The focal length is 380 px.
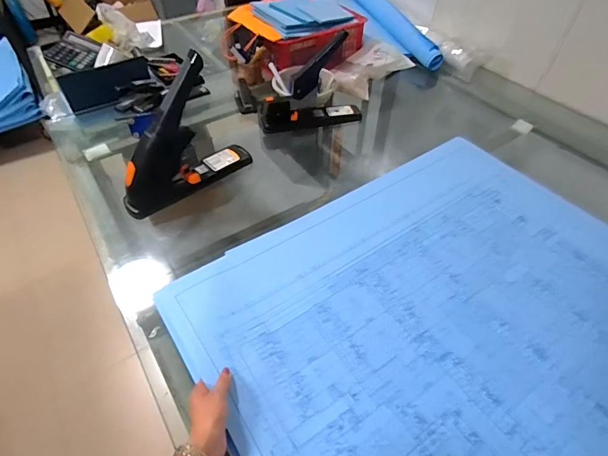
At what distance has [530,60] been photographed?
128.8cm

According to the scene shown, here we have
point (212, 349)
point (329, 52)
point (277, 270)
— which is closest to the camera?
point (212, 349)

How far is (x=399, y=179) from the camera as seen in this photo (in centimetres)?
94.6

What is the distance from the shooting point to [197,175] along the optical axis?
908 mm

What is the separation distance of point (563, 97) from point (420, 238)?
86.0 cm

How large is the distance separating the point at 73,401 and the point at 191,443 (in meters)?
1.35

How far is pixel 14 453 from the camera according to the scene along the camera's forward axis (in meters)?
1.44

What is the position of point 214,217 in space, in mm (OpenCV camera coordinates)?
(-484, -58, 2047)

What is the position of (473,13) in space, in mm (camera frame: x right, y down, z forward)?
(635, -806, 1413)

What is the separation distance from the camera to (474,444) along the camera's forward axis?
55.8 cm

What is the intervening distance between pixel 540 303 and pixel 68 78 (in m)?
1.40

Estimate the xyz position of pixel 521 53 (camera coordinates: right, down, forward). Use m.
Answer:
(0.757, -0.605, 1.309)

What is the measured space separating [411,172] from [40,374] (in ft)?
5.55

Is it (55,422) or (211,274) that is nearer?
(211,274)

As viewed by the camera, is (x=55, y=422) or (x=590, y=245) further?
(x=55, y=422)

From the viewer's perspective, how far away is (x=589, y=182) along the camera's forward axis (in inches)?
50.08

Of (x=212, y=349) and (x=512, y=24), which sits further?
(x=512, y=24)

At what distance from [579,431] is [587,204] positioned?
98.7cm

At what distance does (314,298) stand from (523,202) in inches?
23.13

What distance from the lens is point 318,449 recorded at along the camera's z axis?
55.1 cm

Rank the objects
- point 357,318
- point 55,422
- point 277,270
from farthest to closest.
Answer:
1. point 55,422
2. point 277,270
3. point 357,318

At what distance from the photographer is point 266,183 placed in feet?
6.77

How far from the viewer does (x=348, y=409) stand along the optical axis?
0.59 m
